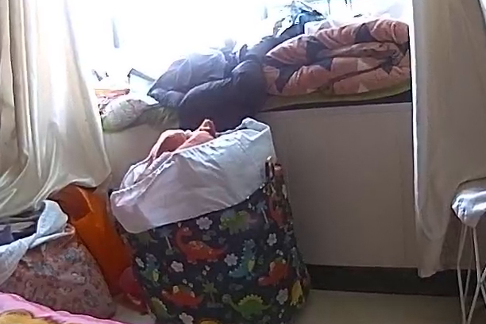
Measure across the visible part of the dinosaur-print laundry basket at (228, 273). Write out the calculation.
True span ≈ 49.8 cm
Edges: (147, 301), (296, 241)
Span in the image = sqrt((296 - 147)^2 + (301 - 241)^2) = 161 px
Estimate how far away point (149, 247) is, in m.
1.388
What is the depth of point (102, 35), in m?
2.377
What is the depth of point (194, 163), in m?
1.295
